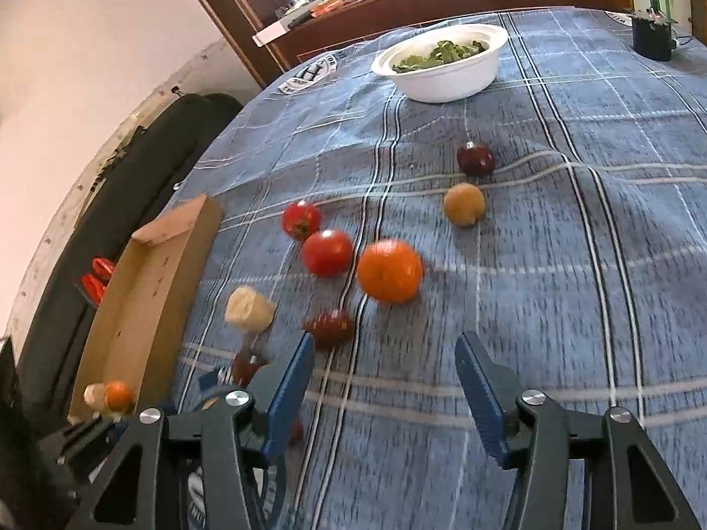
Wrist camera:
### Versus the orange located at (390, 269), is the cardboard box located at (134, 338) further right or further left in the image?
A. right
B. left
B. left

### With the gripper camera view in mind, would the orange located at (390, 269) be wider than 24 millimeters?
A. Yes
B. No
A. Yes

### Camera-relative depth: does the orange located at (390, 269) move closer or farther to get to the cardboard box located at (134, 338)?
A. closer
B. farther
B. farther

